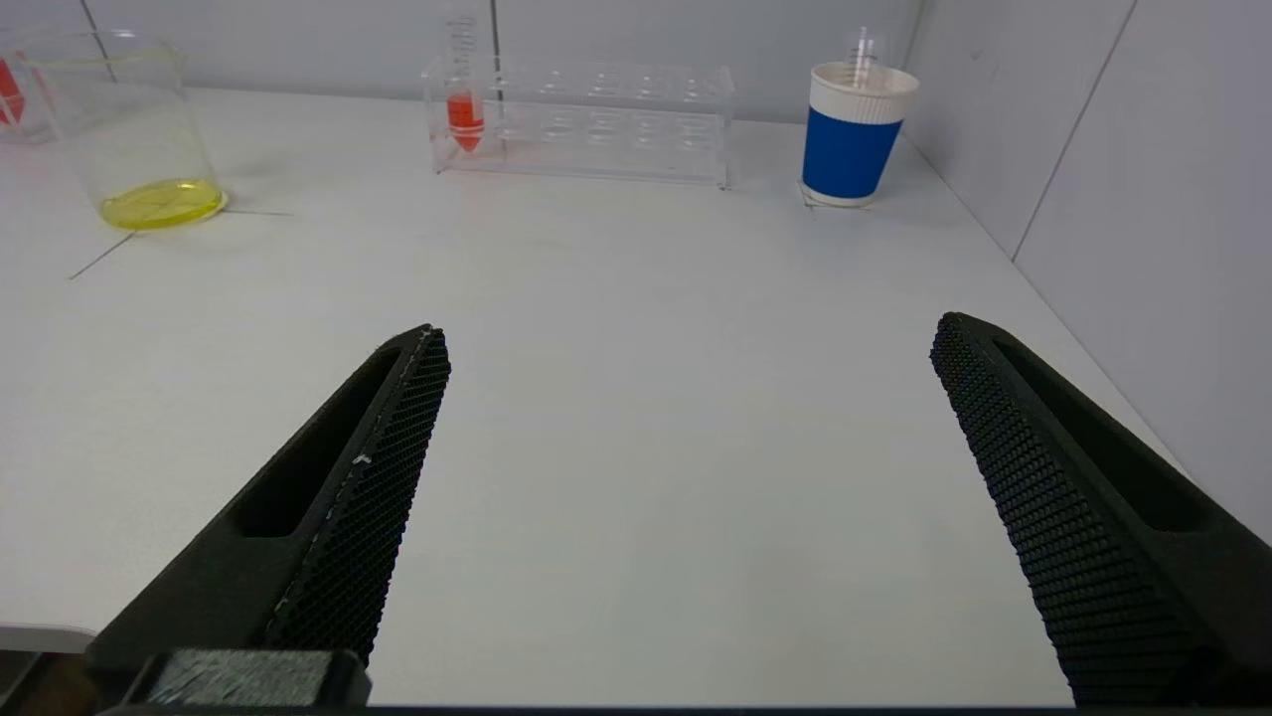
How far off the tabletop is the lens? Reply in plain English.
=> The camera is 8.4in above the tabletop.
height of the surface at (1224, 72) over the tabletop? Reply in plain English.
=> Relative to the tabletop, the height of the surface at (1224, 72) is 5.7in.
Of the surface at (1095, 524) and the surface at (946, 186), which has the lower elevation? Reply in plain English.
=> The one that's lower is the surface at (946, 186).
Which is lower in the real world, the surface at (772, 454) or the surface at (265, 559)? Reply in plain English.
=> The one that's lower is the surface at (772, 454).
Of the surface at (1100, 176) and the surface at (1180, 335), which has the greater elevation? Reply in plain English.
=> Of the surface at (1100, 176) and the surface at (1180, 335), the surface at (1100, 176) is higher.
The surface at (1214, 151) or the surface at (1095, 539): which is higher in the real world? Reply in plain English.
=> Of the surface at (1214, 151) and the surface at (1095, 539), the surface at (1095, 539) is higher.
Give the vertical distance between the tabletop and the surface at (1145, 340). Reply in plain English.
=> The surface at (1145, 340) is 1.1in above the tabletop.
